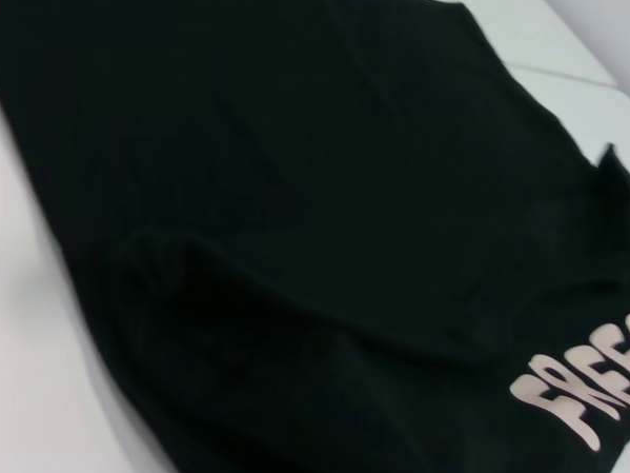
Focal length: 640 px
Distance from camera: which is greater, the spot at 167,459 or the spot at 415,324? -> the spot at 415,324
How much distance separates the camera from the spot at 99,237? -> 9.4 inches
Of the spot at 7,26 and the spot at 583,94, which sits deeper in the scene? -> the spot at 583,94
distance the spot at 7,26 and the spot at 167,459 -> 7.6 inches
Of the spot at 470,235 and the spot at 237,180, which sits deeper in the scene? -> the spot at 470,235
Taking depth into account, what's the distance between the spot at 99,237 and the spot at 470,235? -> 8.8 inches
